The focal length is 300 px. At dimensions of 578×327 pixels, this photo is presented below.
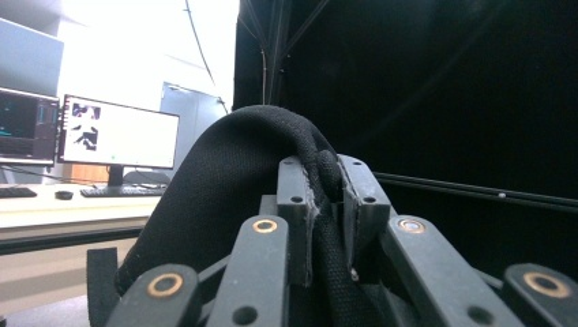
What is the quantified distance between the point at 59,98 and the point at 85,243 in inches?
34.47

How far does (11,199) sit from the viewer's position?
4.149 feet

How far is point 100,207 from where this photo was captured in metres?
1.362

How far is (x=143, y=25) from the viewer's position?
9.977ft

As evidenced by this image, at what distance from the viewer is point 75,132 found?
63.40 inches

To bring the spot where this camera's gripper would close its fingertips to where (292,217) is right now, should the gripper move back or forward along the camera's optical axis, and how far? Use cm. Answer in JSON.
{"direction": "back", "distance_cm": 3.3}

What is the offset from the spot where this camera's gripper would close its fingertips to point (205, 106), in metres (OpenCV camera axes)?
(-0.969, -0.656, 3.261)

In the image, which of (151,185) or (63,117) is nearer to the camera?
(63,117)

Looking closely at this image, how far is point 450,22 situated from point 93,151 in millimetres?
1831

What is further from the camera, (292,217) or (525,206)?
(525,206)

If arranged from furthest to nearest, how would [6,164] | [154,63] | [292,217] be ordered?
[154,63] → [6,164] → [292,217]

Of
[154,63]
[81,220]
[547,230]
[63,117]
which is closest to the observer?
[547,230]

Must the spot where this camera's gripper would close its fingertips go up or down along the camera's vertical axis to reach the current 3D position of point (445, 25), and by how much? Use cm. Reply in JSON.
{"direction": "up", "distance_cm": 43.6}

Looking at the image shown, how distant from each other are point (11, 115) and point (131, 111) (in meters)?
0.548

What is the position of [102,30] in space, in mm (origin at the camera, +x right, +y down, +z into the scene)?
(-1776, -1270, 2796)

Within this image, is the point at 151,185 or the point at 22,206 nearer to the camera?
the point at 22,206

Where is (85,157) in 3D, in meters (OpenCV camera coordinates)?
(-1.149, -0.036, 1.653)

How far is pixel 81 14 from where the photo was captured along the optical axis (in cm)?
265.6

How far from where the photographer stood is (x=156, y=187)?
1.979m

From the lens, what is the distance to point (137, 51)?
120.11 inches

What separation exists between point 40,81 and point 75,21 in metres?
1.205

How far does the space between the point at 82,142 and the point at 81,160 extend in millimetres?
99

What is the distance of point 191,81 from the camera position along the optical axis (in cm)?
351.7

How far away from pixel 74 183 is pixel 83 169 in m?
0.100

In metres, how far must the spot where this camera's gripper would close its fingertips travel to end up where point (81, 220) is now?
1.361

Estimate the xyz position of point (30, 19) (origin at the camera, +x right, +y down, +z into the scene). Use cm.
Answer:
(-212.1, -118.2, 241.4)

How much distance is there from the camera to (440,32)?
91.2 centimetres
